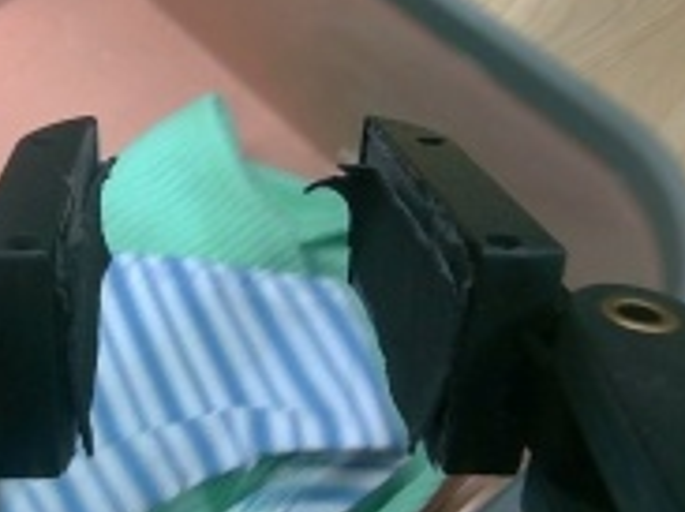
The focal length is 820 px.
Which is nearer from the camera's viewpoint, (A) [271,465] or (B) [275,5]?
(A) [271,465]

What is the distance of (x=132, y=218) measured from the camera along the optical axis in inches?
8.66

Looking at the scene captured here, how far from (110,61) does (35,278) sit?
0.22m

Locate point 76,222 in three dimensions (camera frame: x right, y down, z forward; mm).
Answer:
(-30, -4, 90)

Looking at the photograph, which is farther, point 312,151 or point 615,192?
point 312,151

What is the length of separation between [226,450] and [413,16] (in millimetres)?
107

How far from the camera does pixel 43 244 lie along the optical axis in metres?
0.08

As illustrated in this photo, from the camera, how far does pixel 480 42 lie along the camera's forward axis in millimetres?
177

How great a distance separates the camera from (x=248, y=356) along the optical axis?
0.21m

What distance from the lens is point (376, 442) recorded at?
195 millimetres

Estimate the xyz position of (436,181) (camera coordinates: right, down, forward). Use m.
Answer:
(0.010, -0.008, 0.094)

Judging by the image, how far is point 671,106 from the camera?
0.898ft

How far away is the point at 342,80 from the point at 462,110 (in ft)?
0.14

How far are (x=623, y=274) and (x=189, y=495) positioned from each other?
10.2 centimetres

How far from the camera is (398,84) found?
0.21 metres

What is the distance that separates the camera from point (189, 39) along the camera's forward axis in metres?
0.28

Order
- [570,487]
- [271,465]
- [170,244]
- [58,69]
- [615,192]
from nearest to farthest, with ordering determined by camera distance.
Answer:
1. [570,487]
2. [615,192]
3. [271,465]
4. [170,244]
5. [58,69]

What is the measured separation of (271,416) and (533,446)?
0.379ft

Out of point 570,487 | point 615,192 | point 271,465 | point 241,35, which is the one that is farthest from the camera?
point 241,35

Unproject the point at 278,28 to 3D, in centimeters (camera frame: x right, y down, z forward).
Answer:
(-1.8, -6.6, 23.1)

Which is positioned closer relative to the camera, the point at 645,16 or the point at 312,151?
the point at 312,151

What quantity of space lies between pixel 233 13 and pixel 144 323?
0.10 m

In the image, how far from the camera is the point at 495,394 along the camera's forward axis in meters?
0.09
